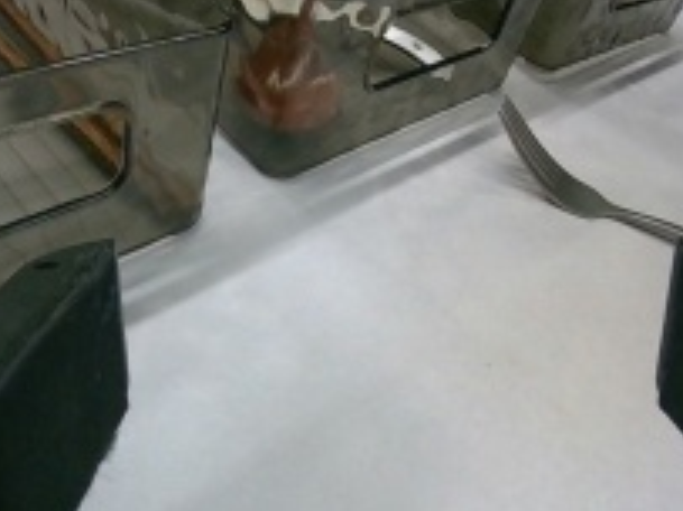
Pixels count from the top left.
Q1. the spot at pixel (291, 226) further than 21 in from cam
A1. no

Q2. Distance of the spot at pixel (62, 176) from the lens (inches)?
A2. The depth is 9.6 in.

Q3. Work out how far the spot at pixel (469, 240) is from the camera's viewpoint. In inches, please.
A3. 10.7 in from the camera.

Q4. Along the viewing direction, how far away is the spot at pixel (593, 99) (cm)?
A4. It's 37.0 cm away.

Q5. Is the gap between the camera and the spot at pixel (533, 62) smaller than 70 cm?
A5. yes

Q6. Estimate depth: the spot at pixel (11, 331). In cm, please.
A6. That's 7.3 cm.

